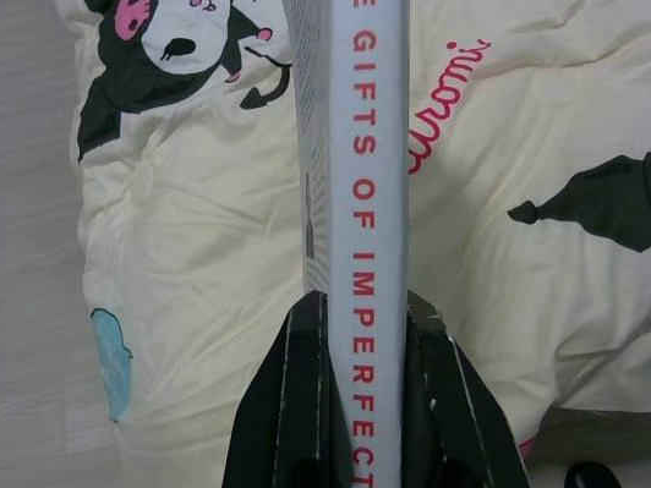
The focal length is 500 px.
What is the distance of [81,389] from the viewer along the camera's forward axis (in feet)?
2.46

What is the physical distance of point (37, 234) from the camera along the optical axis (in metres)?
0.85

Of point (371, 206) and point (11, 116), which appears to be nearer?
point (371, 206)

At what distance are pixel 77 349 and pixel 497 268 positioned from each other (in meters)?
0.72

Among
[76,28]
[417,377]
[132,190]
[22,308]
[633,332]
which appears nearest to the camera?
[417,377]

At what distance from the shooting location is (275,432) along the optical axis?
2.62 inches

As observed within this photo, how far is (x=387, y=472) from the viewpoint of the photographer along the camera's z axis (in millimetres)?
75

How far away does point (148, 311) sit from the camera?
1.046 feet

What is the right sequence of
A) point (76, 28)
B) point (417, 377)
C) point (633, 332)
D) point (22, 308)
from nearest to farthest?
point (417, 377)
point (633, 332)
point (76, 28)
point (22, 308)

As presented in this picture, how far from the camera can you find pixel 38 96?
0.95 m

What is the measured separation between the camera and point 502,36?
36.1 cm

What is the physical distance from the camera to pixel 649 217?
27.4 centimetres

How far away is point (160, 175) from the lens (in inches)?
13.42

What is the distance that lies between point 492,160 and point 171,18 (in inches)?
9.51

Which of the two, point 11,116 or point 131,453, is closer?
point 131,453

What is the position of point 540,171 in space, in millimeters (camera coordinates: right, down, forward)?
(132, -44, 311)

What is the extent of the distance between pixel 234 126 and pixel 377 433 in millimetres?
283

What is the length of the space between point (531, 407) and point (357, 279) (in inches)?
8.86

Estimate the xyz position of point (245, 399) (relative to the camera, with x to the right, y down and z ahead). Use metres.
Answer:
(-0.012, 0.022, 0.072)

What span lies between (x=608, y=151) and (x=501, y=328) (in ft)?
0.44

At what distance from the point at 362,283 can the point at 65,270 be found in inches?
34.54

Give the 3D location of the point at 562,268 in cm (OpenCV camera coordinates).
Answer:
(12.8, 1.3, 27.3)

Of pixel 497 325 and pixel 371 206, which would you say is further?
pixel 497 325
